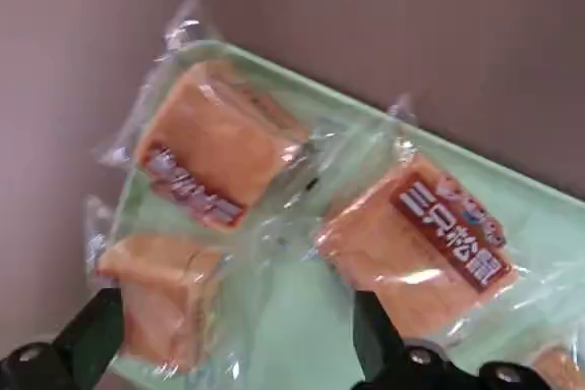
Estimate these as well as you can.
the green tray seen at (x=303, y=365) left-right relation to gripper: right
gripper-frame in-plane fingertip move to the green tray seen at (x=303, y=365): right 3.6cm, down 10.0cm
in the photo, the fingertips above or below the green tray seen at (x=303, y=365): above
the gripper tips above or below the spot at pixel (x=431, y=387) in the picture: above
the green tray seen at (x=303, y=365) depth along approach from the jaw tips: 10.4cm
